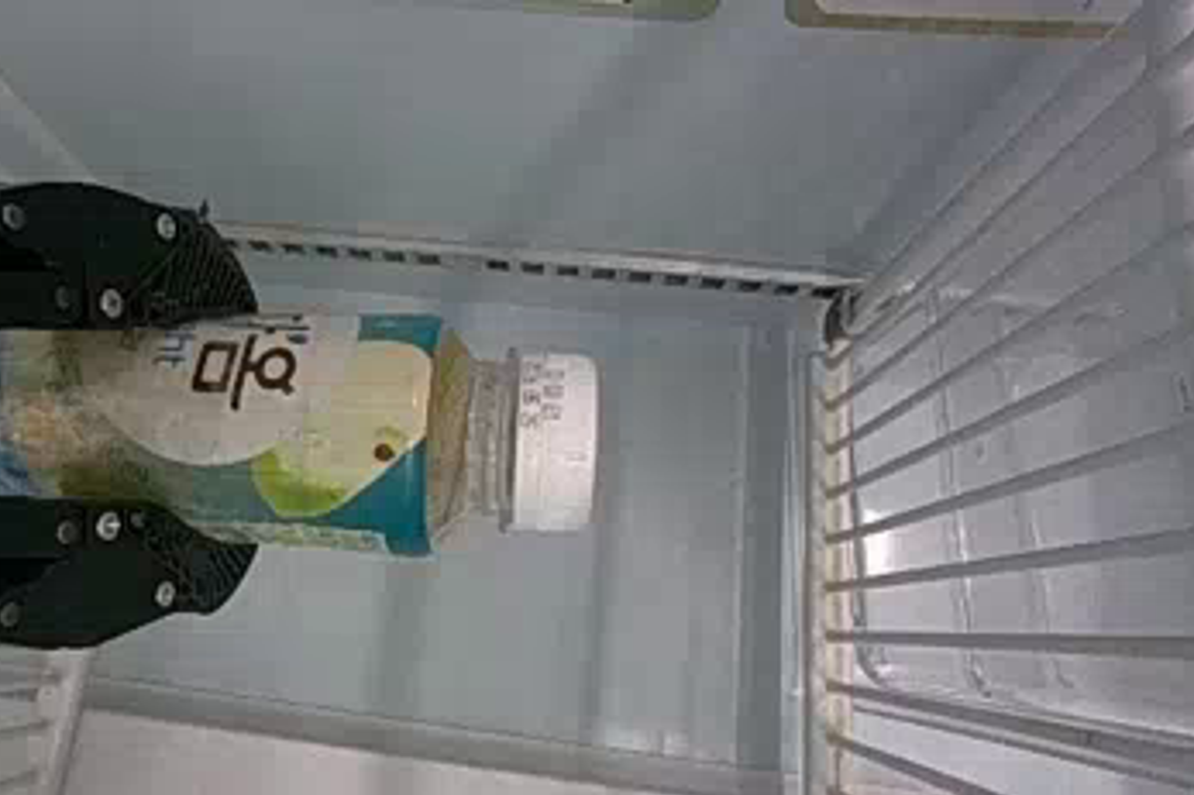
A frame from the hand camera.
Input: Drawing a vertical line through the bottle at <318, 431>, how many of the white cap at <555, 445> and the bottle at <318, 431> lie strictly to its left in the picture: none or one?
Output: None
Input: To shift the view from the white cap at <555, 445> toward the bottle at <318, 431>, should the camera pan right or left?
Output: Left
